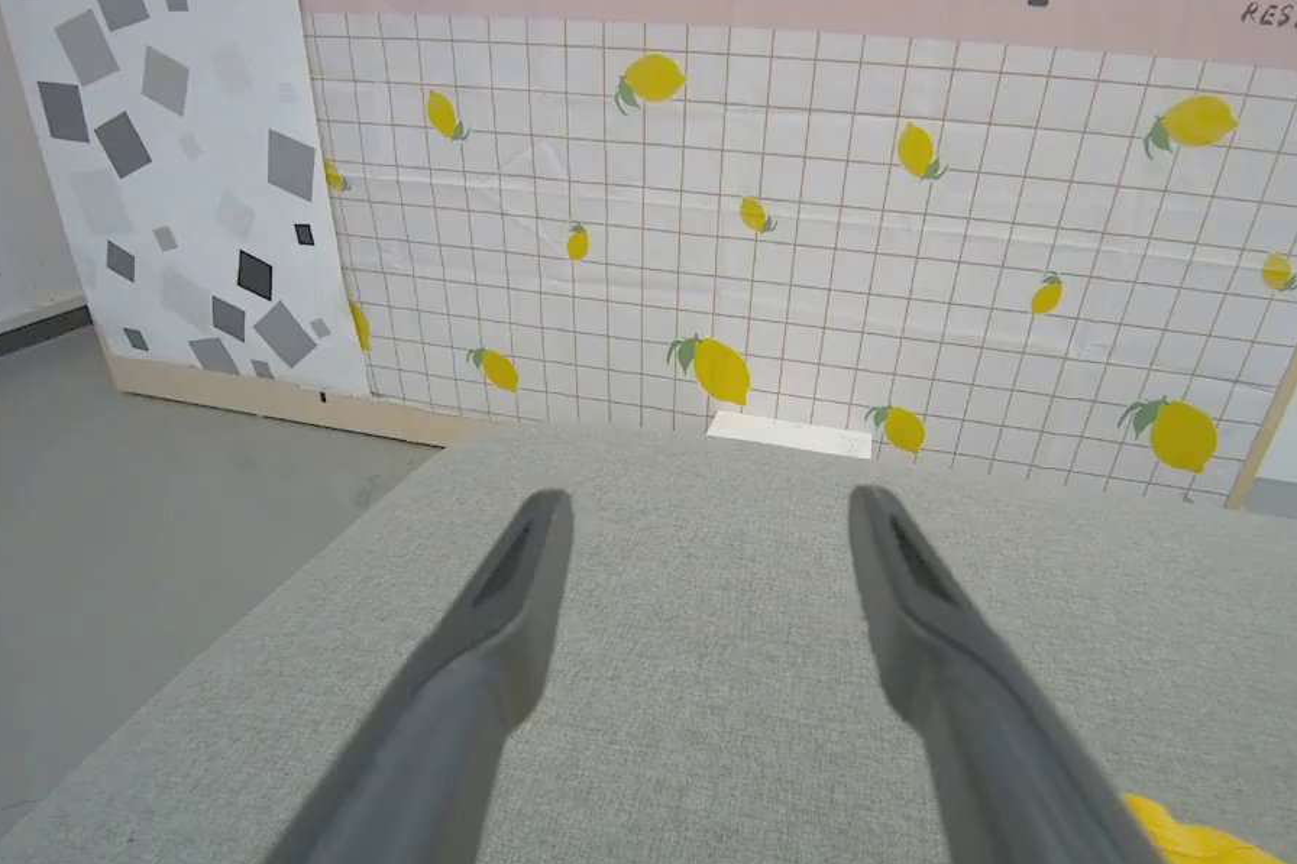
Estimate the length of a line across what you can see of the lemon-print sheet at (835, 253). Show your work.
Actual size: about 45.4 cm
Edges: (821, 423), (855, 36)
Apparent size = sqrt((855 - 821)^2 + (423 - 36)^2) = 388 px
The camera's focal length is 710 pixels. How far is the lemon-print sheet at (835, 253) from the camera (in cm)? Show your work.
Depth = focal length * actual size / apparent size = 710 * 45.4 / 388 = 83.1 cm
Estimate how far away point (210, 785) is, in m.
0.240
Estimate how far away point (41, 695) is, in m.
0.704
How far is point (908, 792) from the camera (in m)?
0.233
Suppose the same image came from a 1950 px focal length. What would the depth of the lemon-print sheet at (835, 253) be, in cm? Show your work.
Depth = focal length * actual size / apparent size = 1950 * 45.4 / 388 = 228.2 cm
